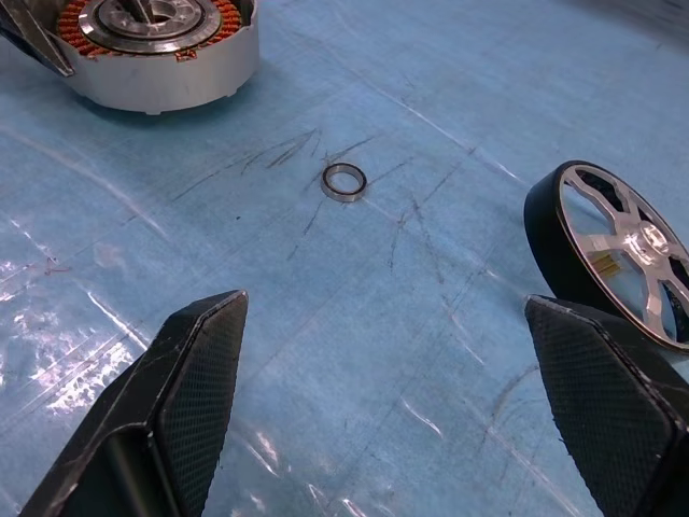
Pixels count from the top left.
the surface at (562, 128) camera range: 26 cm
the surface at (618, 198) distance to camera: 18 cm
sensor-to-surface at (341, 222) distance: 18 cm
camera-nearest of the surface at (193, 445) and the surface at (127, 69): the surface at (193, 445)
